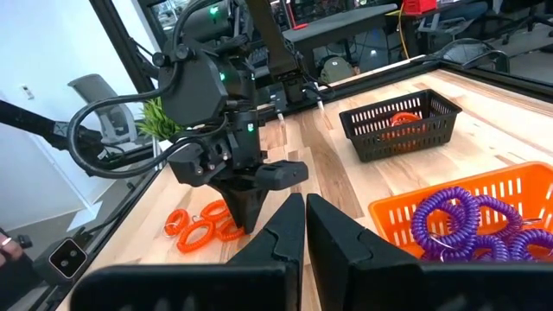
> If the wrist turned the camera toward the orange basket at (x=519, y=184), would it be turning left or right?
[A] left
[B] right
[B]
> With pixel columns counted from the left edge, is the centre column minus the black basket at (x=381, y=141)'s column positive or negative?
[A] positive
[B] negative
[B]
